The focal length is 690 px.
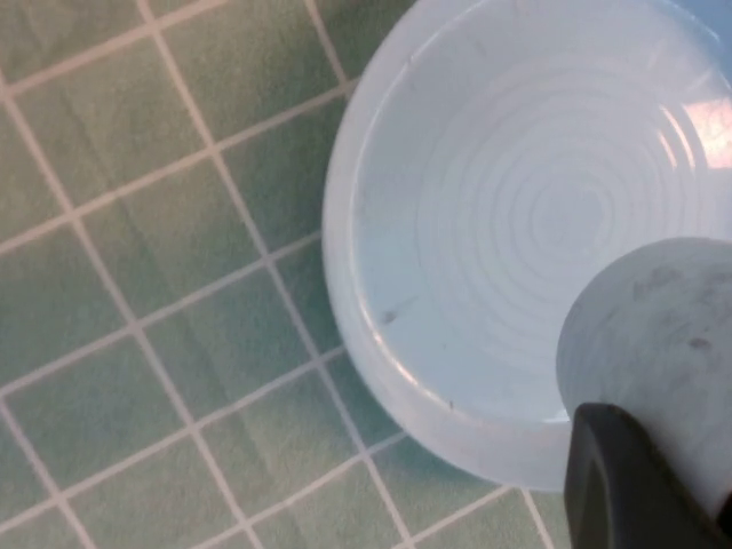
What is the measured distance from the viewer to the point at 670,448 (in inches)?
3.95

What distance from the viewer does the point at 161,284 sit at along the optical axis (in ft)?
0.892

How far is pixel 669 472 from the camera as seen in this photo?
0.305ft

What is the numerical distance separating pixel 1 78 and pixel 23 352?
10.2 cm

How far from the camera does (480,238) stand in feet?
0.890

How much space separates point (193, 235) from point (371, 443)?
11.1 centimetres

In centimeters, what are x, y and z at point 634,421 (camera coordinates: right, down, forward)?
(4.1, 2.2, 10.8)

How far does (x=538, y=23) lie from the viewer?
261 millimetres

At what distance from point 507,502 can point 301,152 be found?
17.2 cm

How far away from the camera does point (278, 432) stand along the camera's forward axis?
0.932 ft

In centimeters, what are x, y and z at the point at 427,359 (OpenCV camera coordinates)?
(2.3, 3.1, 27.2)

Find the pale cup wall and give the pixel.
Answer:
[658,331]

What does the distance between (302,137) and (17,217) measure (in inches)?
4.34

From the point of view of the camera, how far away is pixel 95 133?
0.860 feet

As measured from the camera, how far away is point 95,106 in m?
0.261
